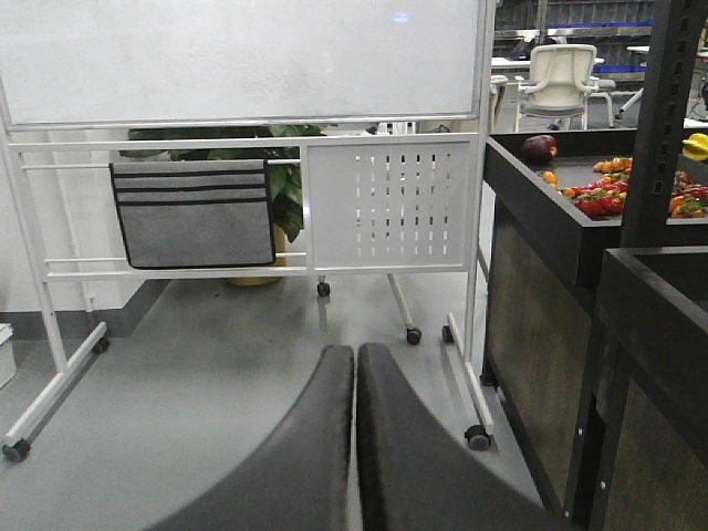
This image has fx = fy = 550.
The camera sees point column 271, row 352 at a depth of 1.92 m.
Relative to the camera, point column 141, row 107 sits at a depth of 1.39 m.
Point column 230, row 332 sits 2.05 m from the camera.
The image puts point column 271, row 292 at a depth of 2.35 m.
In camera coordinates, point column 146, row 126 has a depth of 1.41 m.
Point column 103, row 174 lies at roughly 1.84 m from the camera.
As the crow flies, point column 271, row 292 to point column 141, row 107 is 1.13 m.
